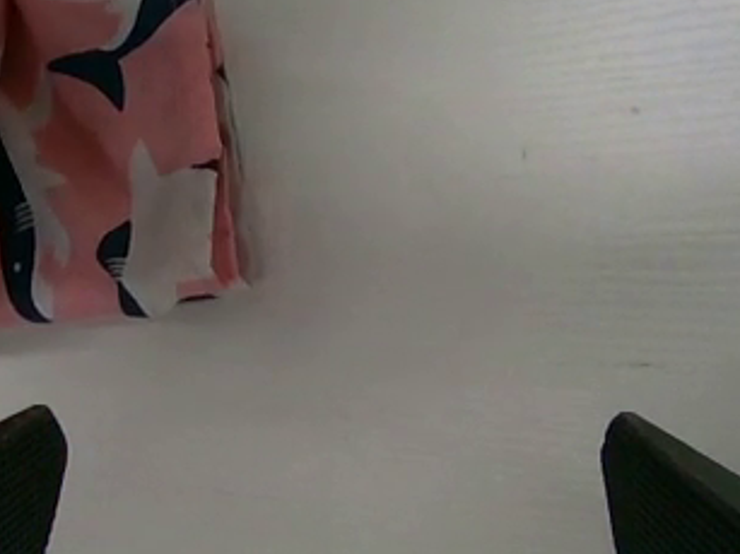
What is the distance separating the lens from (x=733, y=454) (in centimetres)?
29.6

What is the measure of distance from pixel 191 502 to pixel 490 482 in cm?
13.5

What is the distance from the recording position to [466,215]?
0.320 metres

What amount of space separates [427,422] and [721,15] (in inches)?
6.52

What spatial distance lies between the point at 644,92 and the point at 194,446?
0.225 metres

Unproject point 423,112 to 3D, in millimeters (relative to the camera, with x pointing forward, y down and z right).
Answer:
(320, -55, 18)

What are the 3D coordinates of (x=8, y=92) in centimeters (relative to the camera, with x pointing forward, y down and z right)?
(37.1, -7.2, -14.2)

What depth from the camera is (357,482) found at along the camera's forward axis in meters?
0.358

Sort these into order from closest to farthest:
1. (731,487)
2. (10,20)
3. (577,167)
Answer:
(731,487) → (577,167) → (10,20)

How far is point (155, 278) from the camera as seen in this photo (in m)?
0.358

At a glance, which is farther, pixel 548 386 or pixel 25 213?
pixel 25 213

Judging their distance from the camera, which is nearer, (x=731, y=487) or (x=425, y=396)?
(x=731, y=487)

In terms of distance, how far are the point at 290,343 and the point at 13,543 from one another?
234 millimetres

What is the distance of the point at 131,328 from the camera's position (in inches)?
15.41

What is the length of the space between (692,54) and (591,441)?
0.420ft

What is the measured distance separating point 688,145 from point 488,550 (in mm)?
159

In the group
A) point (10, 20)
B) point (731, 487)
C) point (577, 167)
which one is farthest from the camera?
point (10, 20)

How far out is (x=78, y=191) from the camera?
369mm

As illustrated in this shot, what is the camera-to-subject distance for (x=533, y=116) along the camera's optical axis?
304 millimetres

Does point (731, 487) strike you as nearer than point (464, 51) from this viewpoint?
Yes

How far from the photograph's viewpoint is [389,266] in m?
0.336

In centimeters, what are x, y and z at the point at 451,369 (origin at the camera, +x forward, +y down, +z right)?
(33.3, 3.3, 2.9)

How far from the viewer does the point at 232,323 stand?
1.211 ft
